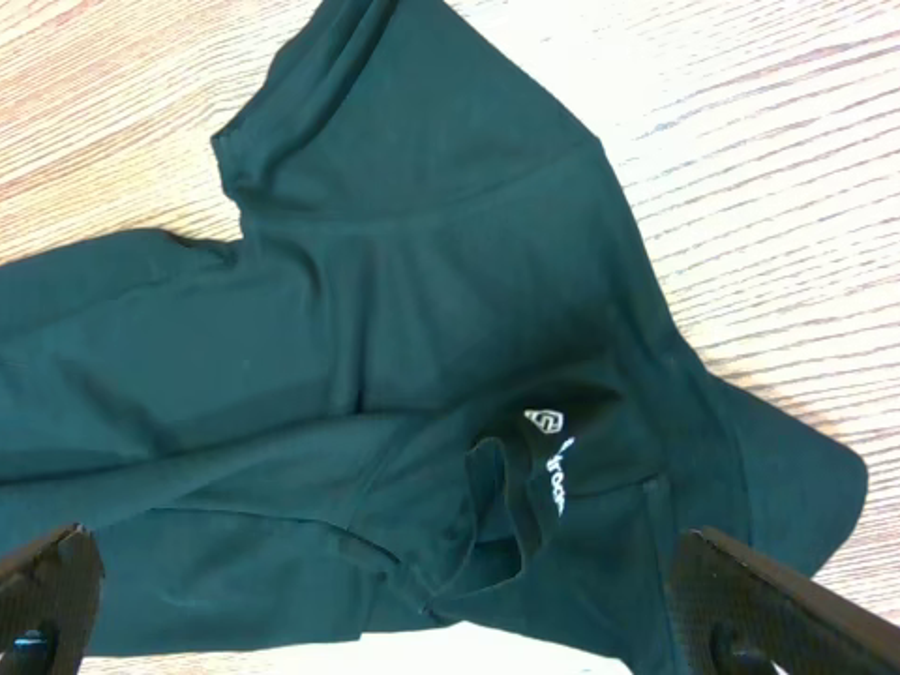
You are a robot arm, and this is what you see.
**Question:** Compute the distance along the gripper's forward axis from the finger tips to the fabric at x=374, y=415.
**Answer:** 22.7 cm.

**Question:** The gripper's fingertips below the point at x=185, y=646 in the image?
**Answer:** No.

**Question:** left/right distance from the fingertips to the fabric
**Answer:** Left: 0.7 cm.

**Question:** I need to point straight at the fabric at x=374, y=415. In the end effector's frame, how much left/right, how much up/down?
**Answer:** Left: 0.7 cm, down: 11.6 cm.

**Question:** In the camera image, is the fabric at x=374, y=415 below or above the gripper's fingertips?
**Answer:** Above.

